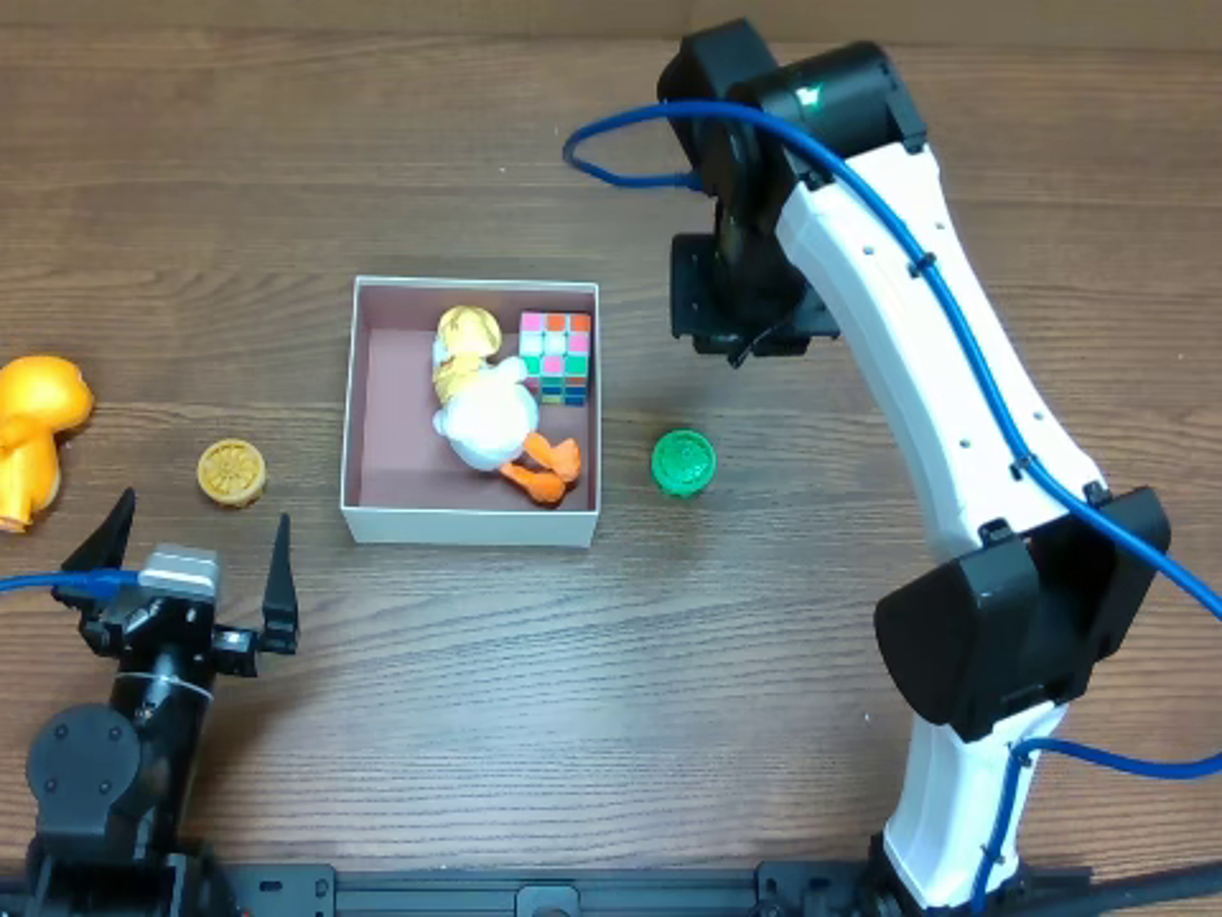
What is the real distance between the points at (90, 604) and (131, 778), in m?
0.14
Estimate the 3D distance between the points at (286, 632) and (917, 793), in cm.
38.1
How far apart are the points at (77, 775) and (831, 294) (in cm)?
43.8
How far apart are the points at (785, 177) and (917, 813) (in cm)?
36.9
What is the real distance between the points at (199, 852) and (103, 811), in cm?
13.5
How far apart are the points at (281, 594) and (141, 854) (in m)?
0.17
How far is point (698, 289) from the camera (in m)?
0.70
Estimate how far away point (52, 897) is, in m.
0.62
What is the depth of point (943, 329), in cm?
49.3
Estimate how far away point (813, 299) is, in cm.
69.3
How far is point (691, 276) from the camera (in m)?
0.70
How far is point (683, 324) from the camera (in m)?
0.69
